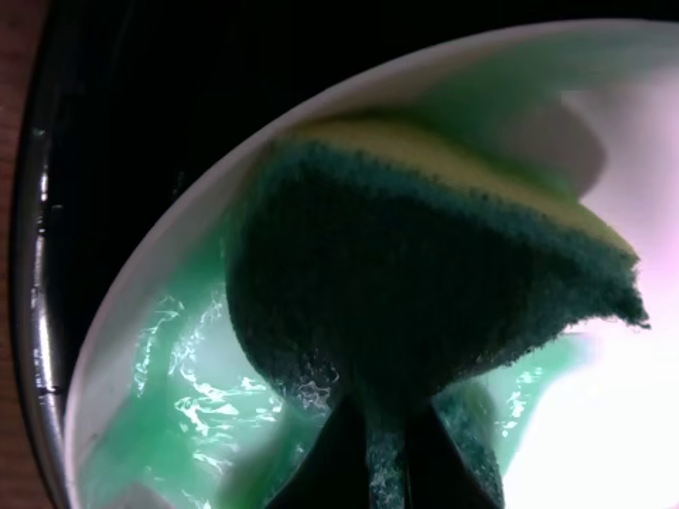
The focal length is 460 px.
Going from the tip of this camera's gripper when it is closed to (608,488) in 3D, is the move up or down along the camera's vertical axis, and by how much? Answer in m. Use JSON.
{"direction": "down", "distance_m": 0.038}

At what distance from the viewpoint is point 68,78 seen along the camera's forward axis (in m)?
0.079

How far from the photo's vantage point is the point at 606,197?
95mm

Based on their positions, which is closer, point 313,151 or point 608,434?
point 313,151

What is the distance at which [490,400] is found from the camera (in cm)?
11.1

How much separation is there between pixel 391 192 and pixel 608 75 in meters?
0.049

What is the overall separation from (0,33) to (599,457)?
166 mm

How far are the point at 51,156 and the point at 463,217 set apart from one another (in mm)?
75

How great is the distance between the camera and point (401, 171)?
8.3 cm

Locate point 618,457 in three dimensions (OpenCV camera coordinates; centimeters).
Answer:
(8.2, 6.0, 12.6)

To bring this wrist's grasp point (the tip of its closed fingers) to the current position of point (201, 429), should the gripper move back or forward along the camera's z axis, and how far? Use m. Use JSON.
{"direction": "forward", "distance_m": 0.019}

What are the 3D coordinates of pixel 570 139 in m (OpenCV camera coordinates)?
(0.048, -0.024, 0.091)

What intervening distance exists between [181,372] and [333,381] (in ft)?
0.123

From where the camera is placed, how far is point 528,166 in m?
0.093

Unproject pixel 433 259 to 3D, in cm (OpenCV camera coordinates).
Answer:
(1.8, 0.1, 8.8)

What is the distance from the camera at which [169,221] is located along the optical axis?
3.67 inches

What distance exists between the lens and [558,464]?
12.6 centimetres

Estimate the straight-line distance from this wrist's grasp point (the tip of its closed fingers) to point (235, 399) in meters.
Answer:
0.036

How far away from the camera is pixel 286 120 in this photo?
8.4 centimetres

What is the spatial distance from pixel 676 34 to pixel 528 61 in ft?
0.082

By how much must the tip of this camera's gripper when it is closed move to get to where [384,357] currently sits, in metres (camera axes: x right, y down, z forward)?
(0.000, -0.014, -0.005)

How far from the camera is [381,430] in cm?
8.6

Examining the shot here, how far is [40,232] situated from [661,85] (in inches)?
4.92

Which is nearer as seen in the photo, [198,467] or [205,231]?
[205,231]

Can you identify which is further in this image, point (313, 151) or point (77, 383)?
point (77, 383)
